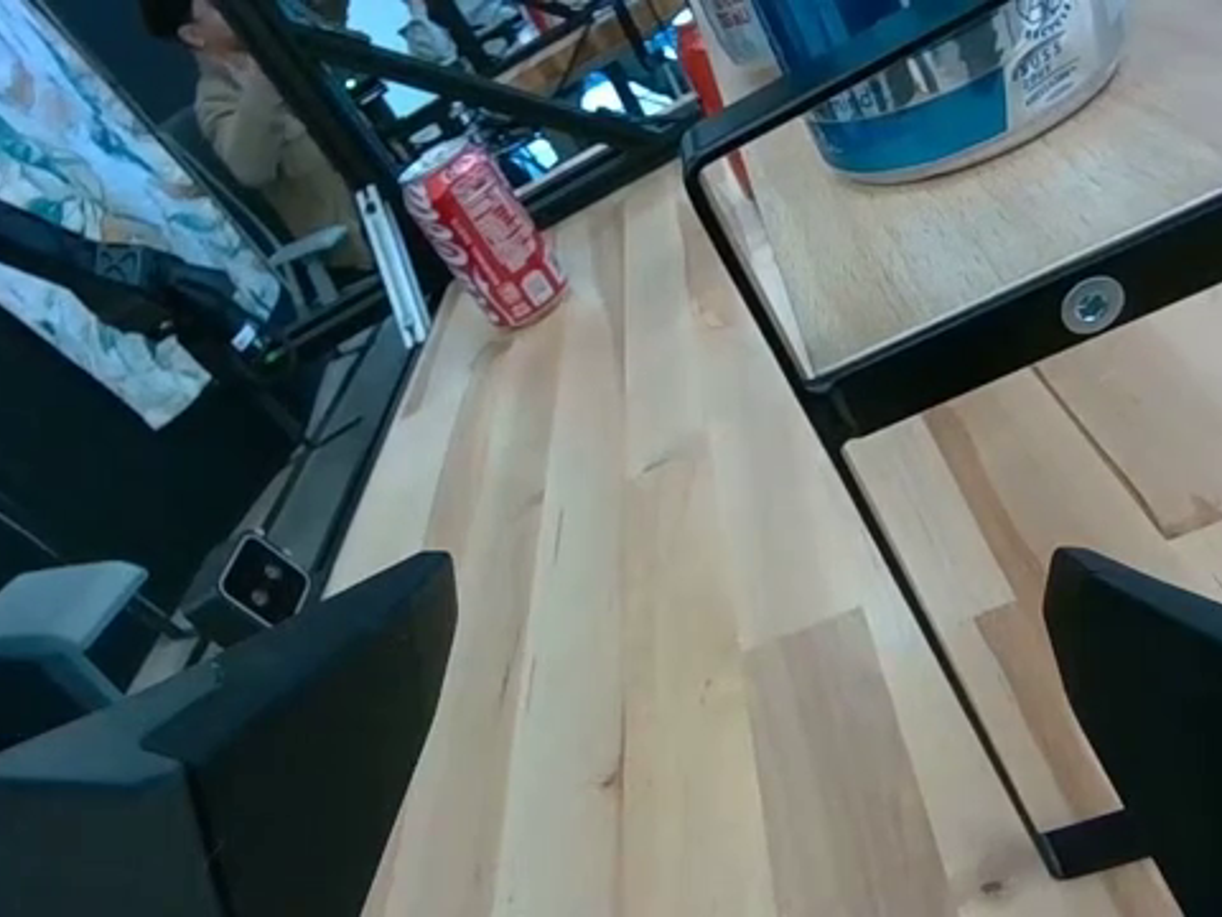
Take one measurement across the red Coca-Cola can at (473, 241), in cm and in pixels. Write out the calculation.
Actual size ≈ 6.8 cm
Edges: (444, 262), (524, 207)
Size in pixels = √((524 − 444)² + (262 − 207)²) = 97 px
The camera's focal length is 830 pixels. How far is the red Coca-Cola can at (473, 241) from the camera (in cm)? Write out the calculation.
Depth = focal length × actual size ÷ size in pixels = 830 × 6.8 ÷ 97 = 58.2 cm
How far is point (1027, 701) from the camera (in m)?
0.23
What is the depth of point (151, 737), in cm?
6.1
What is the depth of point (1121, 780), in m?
0.09
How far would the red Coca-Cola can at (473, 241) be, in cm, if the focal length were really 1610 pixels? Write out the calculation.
Depth = focal length × actual size ÷ size in pixels = 1610 × 6.8 ÷ 97 = 112.9 cm
